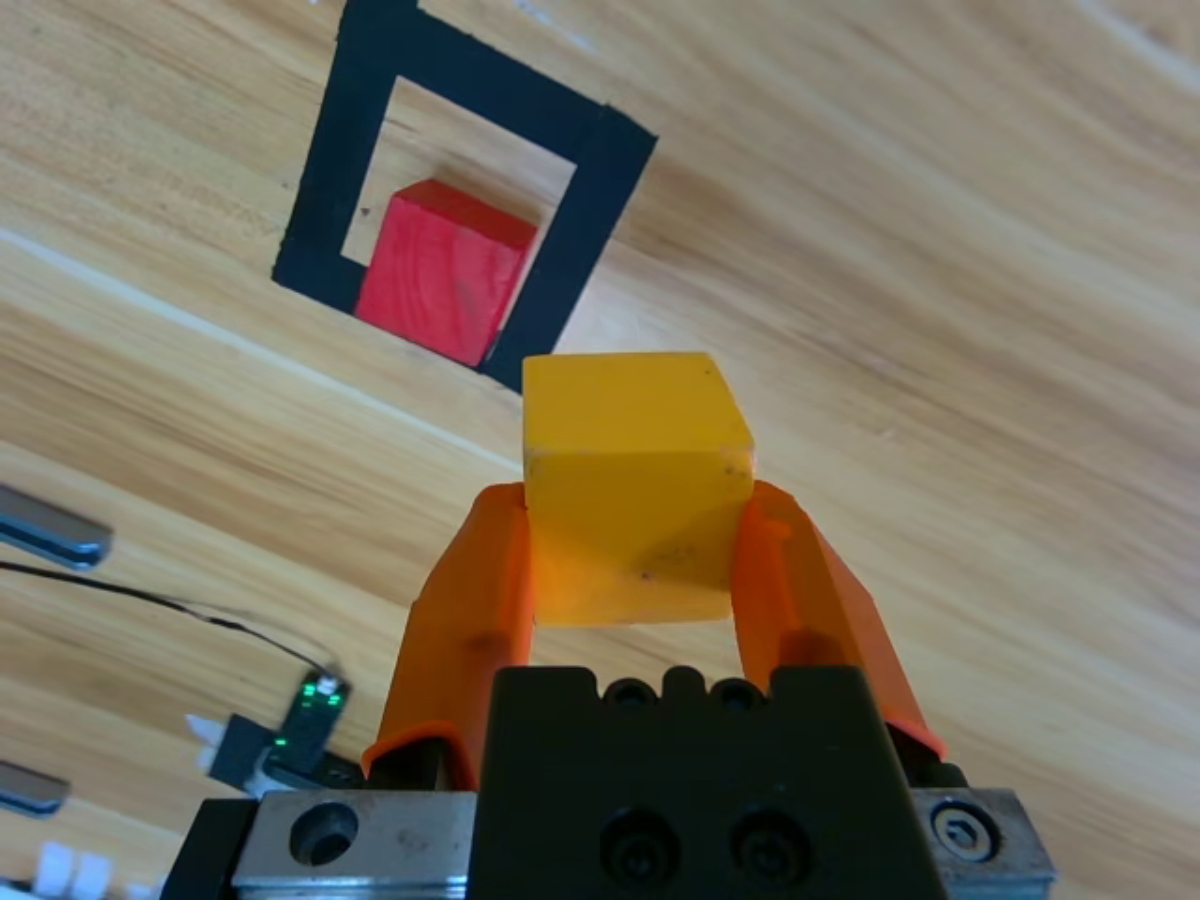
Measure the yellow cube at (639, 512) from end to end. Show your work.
Actual size ≈ 5.4 cm
Edges: (637, 355), (641, 621)
Apparent size = √((641 - 637)² + (621 - 355)²) = 266 px
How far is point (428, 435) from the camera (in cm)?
28.9
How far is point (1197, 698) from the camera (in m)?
0.33
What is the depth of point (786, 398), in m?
0.27
